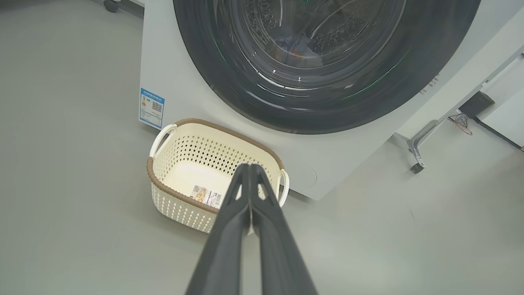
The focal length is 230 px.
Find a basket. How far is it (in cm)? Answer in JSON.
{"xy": [197, 158], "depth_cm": 61.5}
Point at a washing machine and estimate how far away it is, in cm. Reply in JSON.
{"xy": [297, 54], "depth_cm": 46.2}
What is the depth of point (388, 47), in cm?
37.4
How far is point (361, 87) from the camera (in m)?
0.411
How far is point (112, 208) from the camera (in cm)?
45.0
